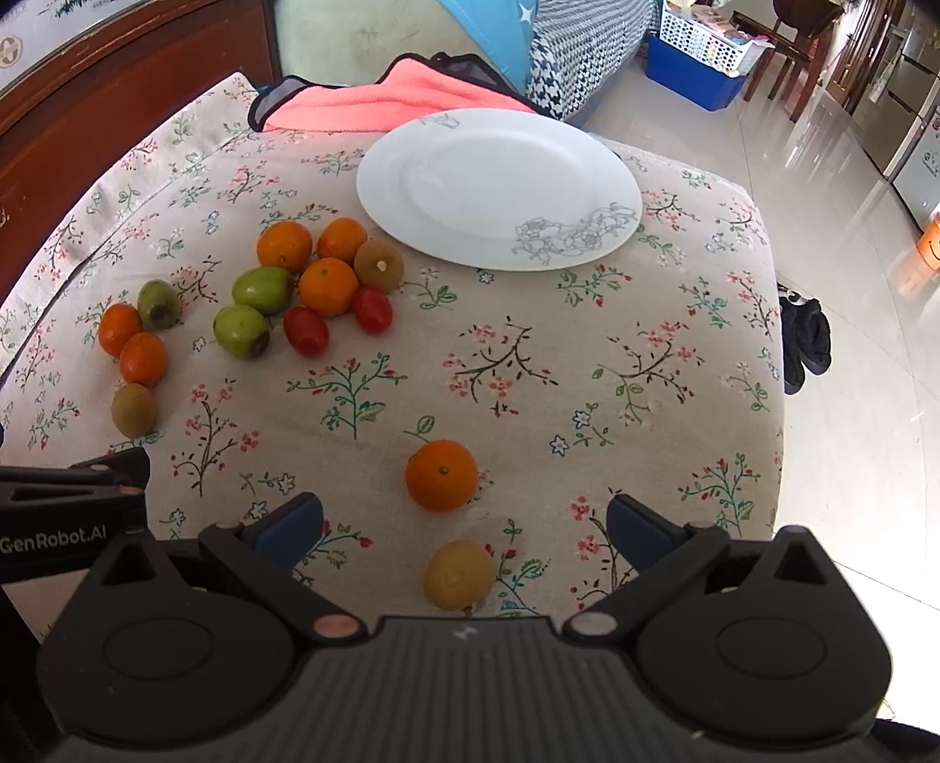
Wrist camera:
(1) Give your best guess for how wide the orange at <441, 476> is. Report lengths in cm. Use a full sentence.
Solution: Side to side, the width of the orange at <441, 476> is about 3.0 centimetres.
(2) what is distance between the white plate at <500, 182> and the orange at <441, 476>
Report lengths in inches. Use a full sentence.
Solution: The estimated distance from the orange at <441, 476> to the white plate at <500, 182> is 8.9 inches.
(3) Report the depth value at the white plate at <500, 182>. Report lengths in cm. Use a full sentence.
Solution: The camera is separated from the white plate at <500, 182> by 29.1 centimetres.
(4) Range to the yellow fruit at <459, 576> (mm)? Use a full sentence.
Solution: From the viewpoint of this photo, the yellow fruit at <459, 576> is 155 millimetres away.
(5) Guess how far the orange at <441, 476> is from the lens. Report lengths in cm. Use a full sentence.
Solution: From where the picture was taken, the orange at <441, 476> is about 17.0 centimetres away.
